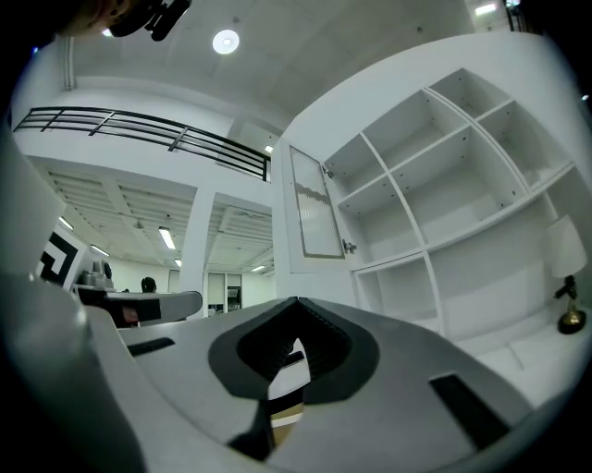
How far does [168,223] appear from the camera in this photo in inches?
90.99

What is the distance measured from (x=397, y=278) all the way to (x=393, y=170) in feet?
1.67

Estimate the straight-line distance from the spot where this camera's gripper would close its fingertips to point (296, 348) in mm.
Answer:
794

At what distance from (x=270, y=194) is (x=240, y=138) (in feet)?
12.11

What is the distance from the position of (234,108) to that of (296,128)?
2306 millimetres

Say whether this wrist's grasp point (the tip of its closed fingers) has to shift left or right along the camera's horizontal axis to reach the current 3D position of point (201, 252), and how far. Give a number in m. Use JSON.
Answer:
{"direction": "left", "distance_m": 0.940}

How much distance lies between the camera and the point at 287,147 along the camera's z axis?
614mm

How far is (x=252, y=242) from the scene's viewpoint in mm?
3686

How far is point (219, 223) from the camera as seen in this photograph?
98.34 inches

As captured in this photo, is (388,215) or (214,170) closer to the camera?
(388,215)

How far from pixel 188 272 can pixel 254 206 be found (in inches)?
46.67

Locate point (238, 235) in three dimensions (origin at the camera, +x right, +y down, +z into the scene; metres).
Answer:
(-1.364, 0.073, 3.040)

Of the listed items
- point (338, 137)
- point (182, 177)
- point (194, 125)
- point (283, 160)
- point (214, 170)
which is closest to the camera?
point (283, 160)

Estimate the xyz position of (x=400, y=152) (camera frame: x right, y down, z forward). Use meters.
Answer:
(0.603, -0.465, 0.649)

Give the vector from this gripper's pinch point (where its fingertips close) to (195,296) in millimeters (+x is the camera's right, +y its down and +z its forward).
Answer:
(-107, 18, 21)

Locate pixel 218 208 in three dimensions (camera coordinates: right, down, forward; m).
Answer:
(-1.340, -0.399, 2.165)

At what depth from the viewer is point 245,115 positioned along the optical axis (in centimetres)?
285.8

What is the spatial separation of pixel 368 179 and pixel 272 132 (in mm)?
3759

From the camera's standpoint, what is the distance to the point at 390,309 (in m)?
0.58

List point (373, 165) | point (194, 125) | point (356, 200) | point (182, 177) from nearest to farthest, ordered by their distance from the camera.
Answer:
1. point (356, 200)
2. point (373, 165)
3. point (182, 177)
4. point (194, 125)

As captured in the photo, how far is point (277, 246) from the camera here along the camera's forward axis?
5.401ft

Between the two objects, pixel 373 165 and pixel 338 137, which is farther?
pixel 338 137

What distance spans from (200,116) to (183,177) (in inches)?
93.78

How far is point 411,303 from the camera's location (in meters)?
0.51

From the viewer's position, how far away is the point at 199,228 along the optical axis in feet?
4.14

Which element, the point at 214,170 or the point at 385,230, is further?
the point at 214,170

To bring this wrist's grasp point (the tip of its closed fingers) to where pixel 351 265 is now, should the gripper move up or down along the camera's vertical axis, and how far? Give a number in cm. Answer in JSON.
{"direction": "down", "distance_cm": 8.6}
